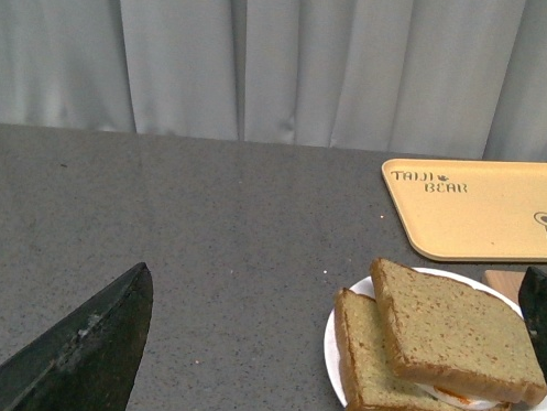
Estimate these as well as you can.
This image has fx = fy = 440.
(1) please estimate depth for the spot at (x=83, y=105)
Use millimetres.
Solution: about 744 millimetres
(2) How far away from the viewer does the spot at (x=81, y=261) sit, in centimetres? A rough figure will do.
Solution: about 49 centimetres
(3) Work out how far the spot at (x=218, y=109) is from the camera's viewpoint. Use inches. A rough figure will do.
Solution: about 28 inches
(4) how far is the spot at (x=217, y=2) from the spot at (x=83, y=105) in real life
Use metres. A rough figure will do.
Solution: about 0.29 metres
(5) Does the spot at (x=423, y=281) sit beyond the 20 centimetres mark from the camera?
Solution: yep
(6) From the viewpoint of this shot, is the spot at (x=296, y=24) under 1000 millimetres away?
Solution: yep
